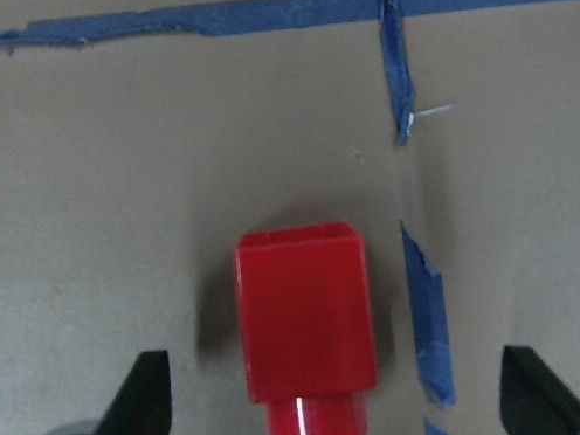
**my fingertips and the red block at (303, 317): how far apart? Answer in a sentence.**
The red block at (303, 317) lies roughly 3.9 centimeters from the fingertips.

